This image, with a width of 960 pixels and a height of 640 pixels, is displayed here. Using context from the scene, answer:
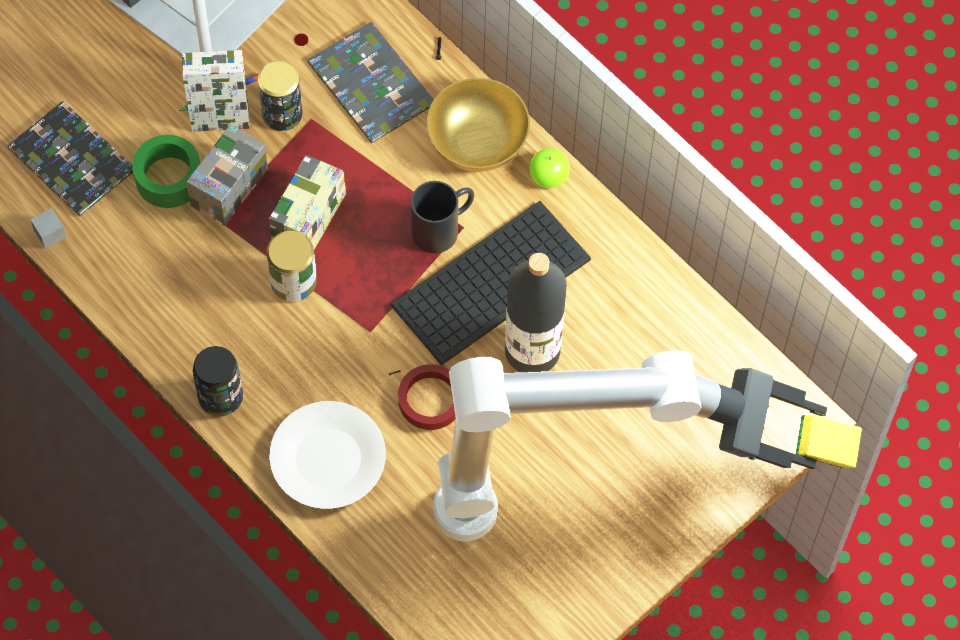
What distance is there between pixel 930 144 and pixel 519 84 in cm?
114.1

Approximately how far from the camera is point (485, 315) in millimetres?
4277

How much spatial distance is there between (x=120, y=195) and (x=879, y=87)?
69.63 inches

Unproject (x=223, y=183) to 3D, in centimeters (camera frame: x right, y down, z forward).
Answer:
(-40.5, -21.6, 429.2)

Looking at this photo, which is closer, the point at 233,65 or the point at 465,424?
the point at 465,424

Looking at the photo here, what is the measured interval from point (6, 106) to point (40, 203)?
0.19 metres

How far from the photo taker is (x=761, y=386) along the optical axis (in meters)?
4.00

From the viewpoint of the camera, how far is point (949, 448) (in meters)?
5.12

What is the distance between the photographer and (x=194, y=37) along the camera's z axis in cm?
449.6

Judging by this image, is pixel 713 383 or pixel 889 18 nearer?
pixel 713 383

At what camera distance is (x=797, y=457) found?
4050mm

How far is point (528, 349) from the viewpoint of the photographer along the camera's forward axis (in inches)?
164.04

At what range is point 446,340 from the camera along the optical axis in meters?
4.25

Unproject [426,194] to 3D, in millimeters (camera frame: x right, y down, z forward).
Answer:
(-85, -199, 4303)

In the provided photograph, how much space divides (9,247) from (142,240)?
39.45 inches

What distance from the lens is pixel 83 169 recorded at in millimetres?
4384

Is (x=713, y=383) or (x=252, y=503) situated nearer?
(x=713, y=383)
